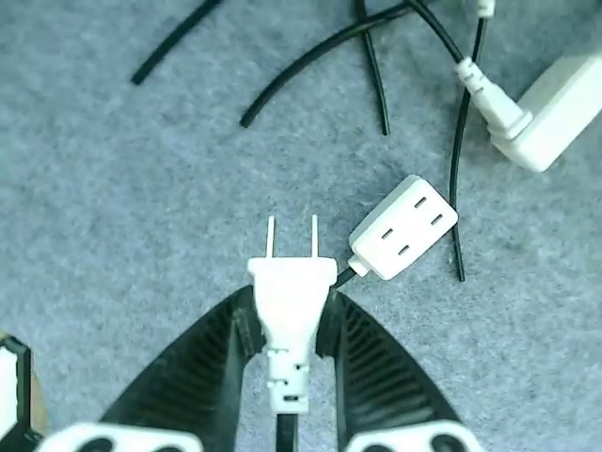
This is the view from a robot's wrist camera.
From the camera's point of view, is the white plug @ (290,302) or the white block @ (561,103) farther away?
white block
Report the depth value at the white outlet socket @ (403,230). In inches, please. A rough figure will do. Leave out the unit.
8
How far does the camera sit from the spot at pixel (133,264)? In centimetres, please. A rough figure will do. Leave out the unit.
23
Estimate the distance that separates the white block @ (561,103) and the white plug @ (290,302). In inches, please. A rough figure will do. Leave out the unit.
6
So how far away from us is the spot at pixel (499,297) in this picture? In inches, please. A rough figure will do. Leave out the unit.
9
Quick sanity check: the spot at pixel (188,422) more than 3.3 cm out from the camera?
yep
